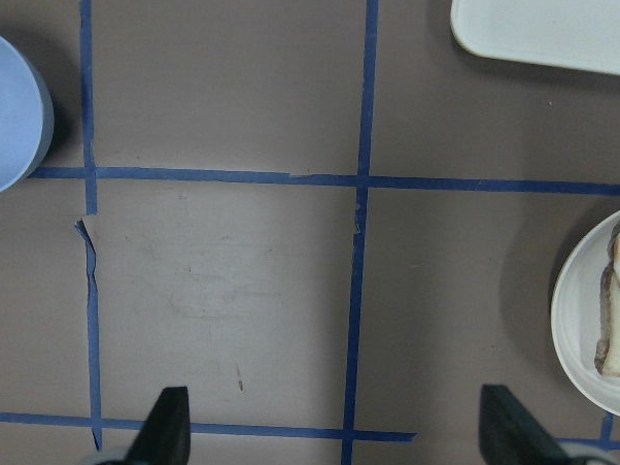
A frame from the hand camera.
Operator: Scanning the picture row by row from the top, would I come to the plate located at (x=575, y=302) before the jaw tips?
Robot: Yes.
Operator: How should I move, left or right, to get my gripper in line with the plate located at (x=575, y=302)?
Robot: Should be right.
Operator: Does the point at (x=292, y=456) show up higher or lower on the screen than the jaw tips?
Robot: In the photo, the point at (x=292, y=456) appears lower than the jaw tips.
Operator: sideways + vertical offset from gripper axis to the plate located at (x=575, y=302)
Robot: You'd move 0.238 m right and 0.038 m down.
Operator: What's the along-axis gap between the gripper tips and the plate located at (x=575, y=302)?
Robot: About 0.259 m, forward only.
